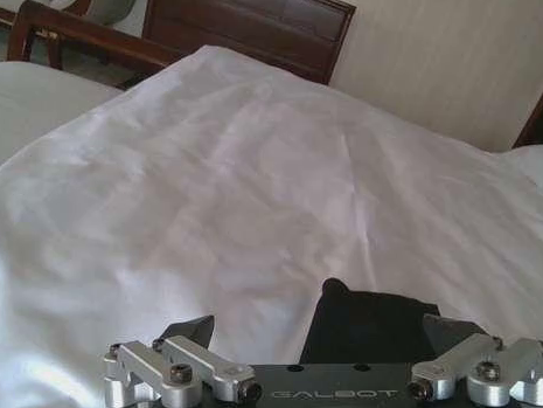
**depth of the spot at column 84, row 225
A rough figure will do.**
40 centimetres

**does the camera sit more than 60 centimetres from the spot at column 311, row 289
Write 1 for yes and 0 for no.**
0

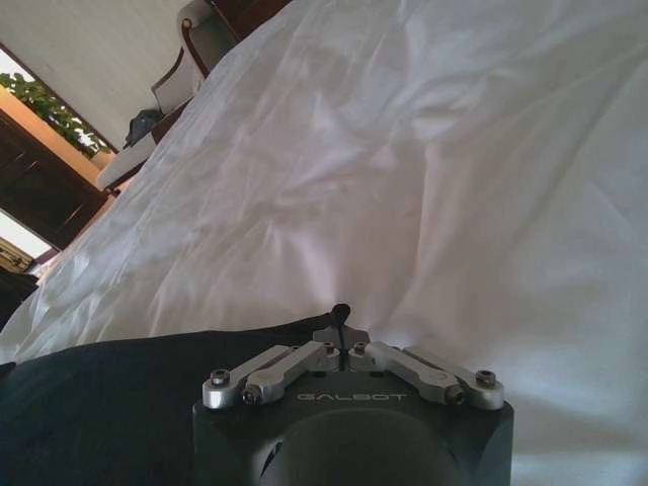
**depth of the spot at column 27, row 449
A rough figure will do.**
30 centimetres

**does the camera sit more than 50 centimetres from the spot at column 308, row 239
Write 1 for yes and 0 for no.**
0

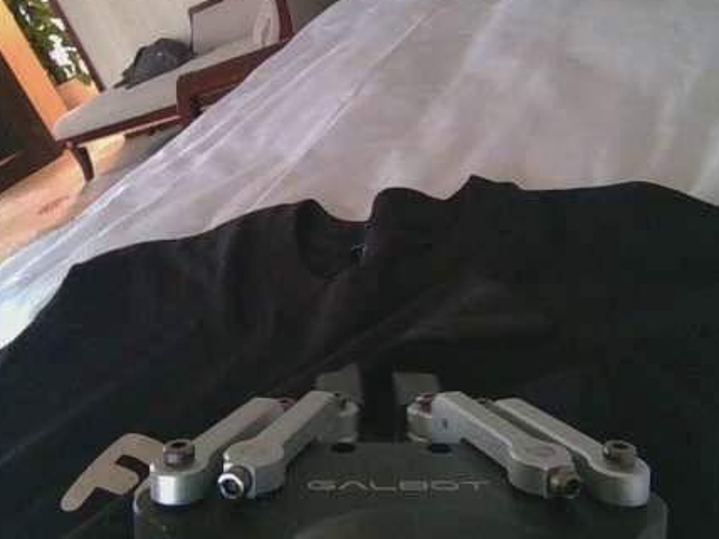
**depth of the spot at column 503, row 296
A rough figure will do.**
32 centimetres

**does the camera sit more than 10 centimetres from the spot at column 424, row 316
Write 1 for yes and 0 for no.**
1

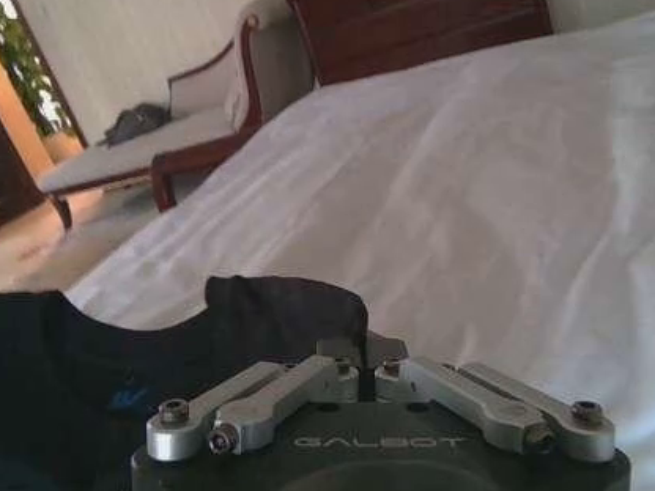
**depth of the spot at column 408, row 82
A rough figure will do.**
129 centimetres

**does the camera sit more than 300 centimetres from the spot at column 117, row 114
Write 1 for yes and 0 for no.**
1

